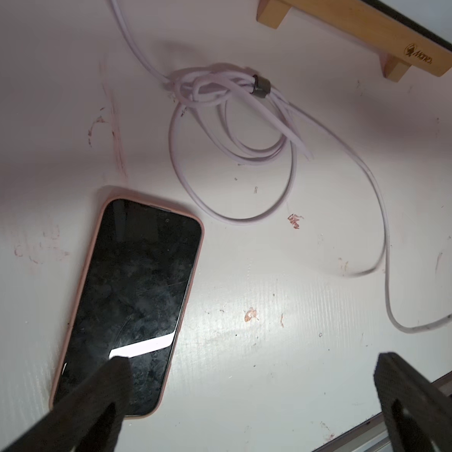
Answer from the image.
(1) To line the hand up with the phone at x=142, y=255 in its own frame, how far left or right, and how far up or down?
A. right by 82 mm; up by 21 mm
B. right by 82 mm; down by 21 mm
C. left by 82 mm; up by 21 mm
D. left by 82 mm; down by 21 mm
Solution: D
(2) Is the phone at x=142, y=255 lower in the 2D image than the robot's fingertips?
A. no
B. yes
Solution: A
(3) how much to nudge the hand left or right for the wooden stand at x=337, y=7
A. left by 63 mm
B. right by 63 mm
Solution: B
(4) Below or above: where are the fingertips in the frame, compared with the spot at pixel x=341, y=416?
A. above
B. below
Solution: A
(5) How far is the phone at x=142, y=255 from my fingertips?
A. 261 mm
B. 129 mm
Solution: B
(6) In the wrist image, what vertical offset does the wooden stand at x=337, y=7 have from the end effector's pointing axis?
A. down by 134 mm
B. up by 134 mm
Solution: B
